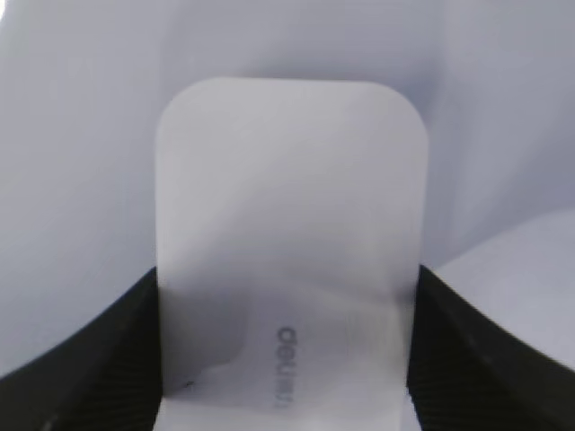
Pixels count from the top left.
Give the depth of the surface at x=93, y=357 relative to the camera. Measure in inches. Number only.
Answer: 3.0
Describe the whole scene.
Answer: A whitish, rounded rectangular object with sideways grey lettering sits in the middle, with a black gripper finger on either side of its lower part. The background is a plain, pale greyish-blue surface with soft shadows, and a lighter curved area shows at the right. The whole view is slightly out of focus.
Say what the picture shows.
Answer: A blurry close-up shows a pale object with rounded corners and grey lettering, between two black gripper fingers.
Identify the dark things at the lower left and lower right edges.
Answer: They look like the black fingers of the gripper.
What depth would a depth sensor at the camera report for the spot near x=287, y=197, in inches? Number only.
Answer: 3.8
The spot near x=287, y=197 and the surface at x=562, y=47: distance, in inches? Number only.
Answer: 3.7
